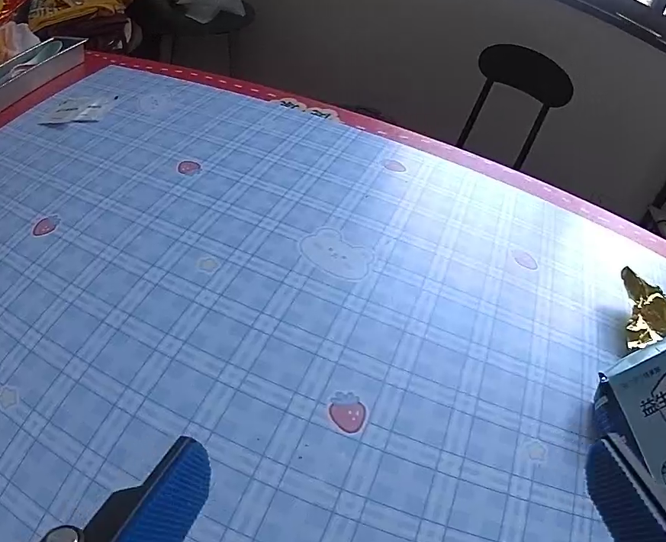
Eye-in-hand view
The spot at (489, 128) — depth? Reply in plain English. From the look of it, the spot at (489, 128) is 130.0 cm from the camera.
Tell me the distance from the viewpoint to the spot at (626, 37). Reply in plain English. The distance from the camera to the spot at (626, 37) is 98.8 cm.
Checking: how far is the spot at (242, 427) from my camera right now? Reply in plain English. Measured from the camera, the spot at (242, 427) is 27.9 cm away.
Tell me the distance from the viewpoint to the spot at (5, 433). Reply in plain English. From the look of it, the spot at (5, 433) is 24.3 cm from the camera.
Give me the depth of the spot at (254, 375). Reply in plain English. In this image, the depth of the spot at (254, 375) is roughly 30.9 cm.
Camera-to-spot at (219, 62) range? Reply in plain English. From the look of it, the spot at (219, 62) is 124.9 cm from the camera.
